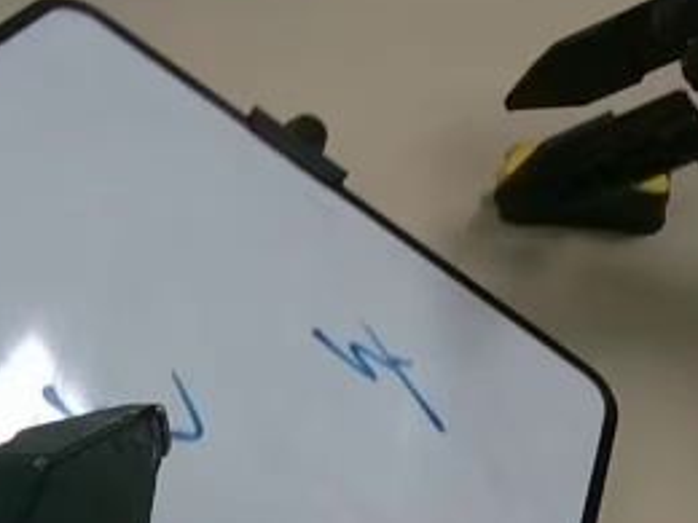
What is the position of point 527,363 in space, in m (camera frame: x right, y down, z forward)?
(0.052, 0.030, 0.304)

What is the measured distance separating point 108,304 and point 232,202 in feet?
0.18

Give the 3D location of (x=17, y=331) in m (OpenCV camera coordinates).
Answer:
(-0.068, 0.015, 0.225)

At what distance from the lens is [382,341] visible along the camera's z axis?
0.916ft

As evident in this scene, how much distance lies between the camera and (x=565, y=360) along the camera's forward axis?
312 mm

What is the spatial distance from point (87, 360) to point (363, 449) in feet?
0.22

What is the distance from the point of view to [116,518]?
90 millimetres

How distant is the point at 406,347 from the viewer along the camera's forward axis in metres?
0.28

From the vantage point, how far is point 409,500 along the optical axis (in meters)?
0.25

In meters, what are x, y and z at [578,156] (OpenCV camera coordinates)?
(0.087, -0.039, 0.402)

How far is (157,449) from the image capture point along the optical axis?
106 millimetres

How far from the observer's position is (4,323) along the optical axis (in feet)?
0.73

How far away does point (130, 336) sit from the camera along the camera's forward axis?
0.24 meters

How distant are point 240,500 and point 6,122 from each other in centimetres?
10.7

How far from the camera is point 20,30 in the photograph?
28.2 centimetres
